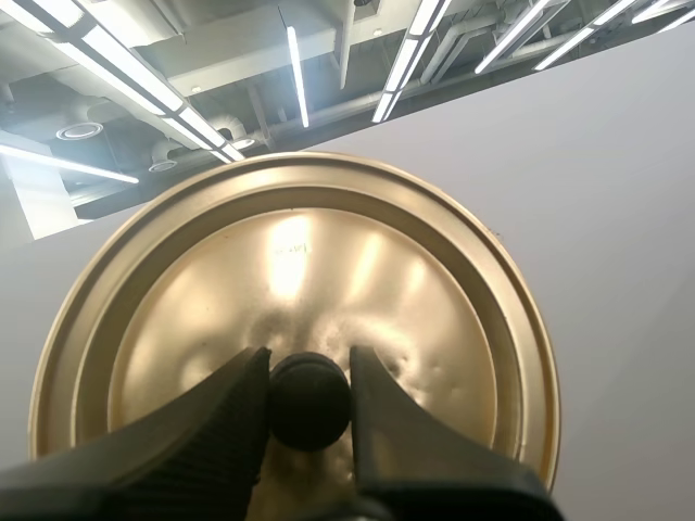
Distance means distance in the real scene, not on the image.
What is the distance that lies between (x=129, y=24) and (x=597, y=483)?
8.904 ft

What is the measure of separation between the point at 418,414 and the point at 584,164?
589mm

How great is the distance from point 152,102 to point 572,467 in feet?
9.88

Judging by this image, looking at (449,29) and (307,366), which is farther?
(449,29)

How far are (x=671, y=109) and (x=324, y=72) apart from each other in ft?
15.10

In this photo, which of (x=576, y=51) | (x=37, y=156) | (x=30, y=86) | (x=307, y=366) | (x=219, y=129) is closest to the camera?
(x=307, y=366)

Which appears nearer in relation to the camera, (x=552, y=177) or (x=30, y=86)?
(x=552, y=177)

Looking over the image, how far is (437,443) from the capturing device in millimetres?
68

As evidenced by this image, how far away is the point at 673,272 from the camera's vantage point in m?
0.58

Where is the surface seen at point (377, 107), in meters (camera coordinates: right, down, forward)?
(0.240, -1.650, 4.589)

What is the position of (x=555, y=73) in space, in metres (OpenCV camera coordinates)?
(0.266, -0.248, 0.556)

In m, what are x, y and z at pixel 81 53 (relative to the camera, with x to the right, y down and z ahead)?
(-1.315, -0.992, 2.011)

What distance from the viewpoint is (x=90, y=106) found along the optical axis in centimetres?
330.5

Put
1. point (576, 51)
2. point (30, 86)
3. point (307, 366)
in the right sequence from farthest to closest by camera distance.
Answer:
point (576, 51)
point (30, 86)
point (307, 366)

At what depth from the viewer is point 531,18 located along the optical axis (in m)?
3.80

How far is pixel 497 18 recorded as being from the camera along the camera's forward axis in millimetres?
4276

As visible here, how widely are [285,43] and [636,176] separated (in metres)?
3.66

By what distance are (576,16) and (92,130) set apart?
5.24 meters

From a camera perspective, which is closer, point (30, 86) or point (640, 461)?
point (640, 461)

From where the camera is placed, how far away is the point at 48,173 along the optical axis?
4062 mm

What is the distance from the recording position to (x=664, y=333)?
59.0 centimetres

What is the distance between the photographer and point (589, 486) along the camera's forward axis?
602 millimetres

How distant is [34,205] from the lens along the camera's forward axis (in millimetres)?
3812
